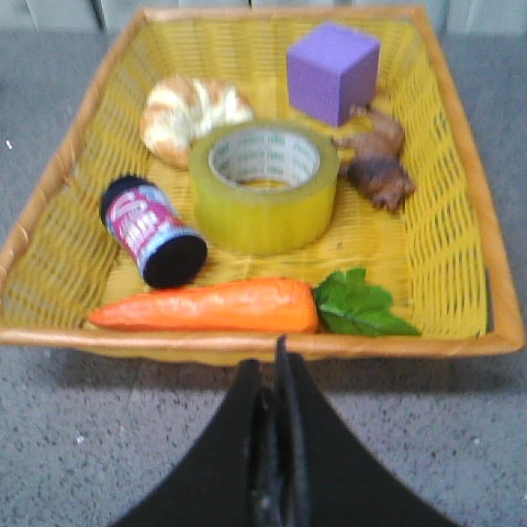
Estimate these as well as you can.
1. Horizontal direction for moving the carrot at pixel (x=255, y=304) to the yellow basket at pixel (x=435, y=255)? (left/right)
right
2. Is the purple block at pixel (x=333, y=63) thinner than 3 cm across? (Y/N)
N
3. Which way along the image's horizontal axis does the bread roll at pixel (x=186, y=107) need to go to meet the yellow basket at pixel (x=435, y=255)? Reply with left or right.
right
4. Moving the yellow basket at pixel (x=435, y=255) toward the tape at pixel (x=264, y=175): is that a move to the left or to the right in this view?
left
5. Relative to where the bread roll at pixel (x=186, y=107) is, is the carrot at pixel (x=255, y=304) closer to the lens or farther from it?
closer
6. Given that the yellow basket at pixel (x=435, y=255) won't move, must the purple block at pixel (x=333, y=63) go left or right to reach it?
right
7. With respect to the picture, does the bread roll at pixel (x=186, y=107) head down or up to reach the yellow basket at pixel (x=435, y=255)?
down
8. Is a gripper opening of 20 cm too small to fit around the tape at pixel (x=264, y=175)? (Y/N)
N
